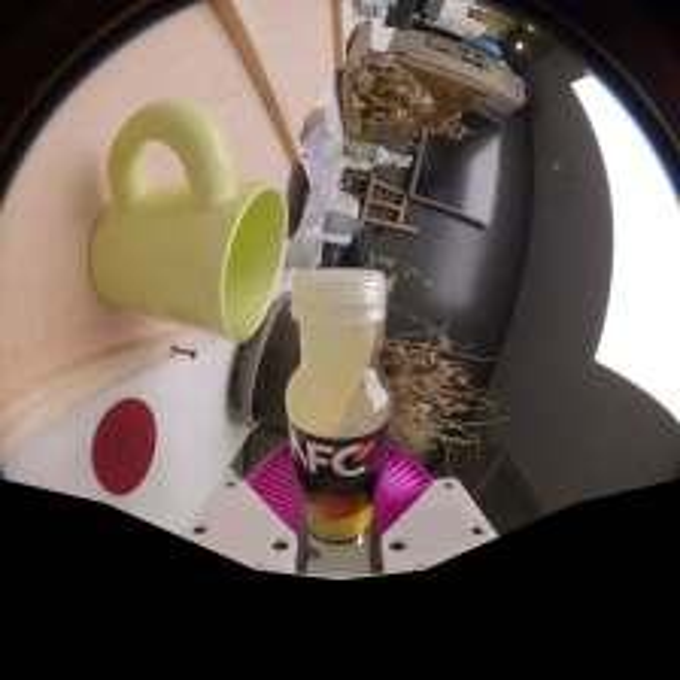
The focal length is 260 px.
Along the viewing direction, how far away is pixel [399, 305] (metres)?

2.55

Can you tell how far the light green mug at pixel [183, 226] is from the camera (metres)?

0.08

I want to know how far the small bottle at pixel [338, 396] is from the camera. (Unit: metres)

0.09

